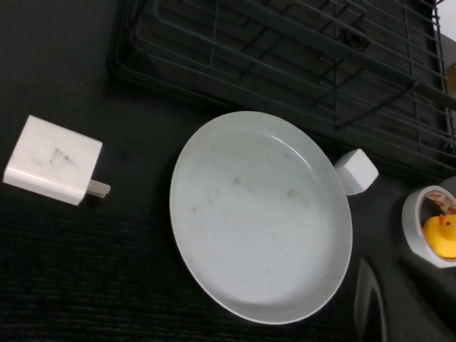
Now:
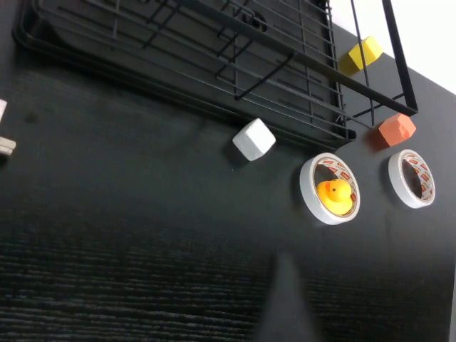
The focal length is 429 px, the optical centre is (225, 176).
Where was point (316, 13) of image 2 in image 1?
[422, 23]
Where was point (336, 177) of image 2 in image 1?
[442, 212]
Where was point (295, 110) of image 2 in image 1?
[400, 138]
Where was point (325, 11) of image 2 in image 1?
[432, 20]
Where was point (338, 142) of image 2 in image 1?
[446, 173]
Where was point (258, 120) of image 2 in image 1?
[359, 150]
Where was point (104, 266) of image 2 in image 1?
[193, 318]
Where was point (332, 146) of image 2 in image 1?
[439, 176]
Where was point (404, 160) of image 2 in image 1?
out of view
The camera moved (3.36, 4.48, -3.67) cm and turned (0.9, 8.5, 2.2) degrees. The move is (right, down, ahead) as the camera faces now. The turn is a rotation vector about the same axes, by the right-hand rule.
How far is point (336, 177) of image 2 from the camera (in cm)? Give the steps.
Same point in image 1: (442, 212)
Lens distortion: small
With the camera's turn undone = (442, 212) rotated by (-0.9, -8.5, -2.2) degrees = (369, 210)
Parallax in x = 369 − 336 = 33 px
Pixels from centre = 369 − 225 = 144 px
Depth = (focal length × move right − pixels from centre × move ahead) ÷ parallax = (429 × 3.36 − 144 × (-3.67)) ÷ 33 = (1441.44 − (-528.48)) ÷ 33 = 1969.92 ÷ 33 = 59.7 cm
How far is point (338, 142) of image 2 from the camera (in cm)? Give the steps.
Same point in image 1: (446, 173)
Lens distortion: small
With the camera's turn undone = (446, 173) rotated by (-0.9, -8.5, -2.2) degrees = (371, 173)
Parallax in x = 371 − 338 = 33 px
Pixels from centre = 371 − 225 = 146 px
Depth = (focal length × move right − pixels from centre × move ahead) ÷ parallax = (429 × 3.36 − 146 × (-3.67)) ÷ 33 = (1441.44 − (-535.82)) ÷ 33 = 1977.26 ÷ 33 = 59.9 cm
